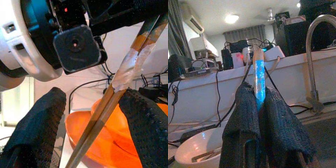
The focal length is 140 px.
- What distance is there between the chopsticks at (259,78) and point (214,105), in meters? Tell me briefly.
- That's roughly 0.500 m.
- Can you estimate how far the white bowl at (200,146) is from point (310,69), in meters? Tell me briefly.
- Close to 0.456 m.
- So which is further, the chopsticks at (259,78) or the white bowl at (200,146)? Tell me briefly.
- It's the white bowl.
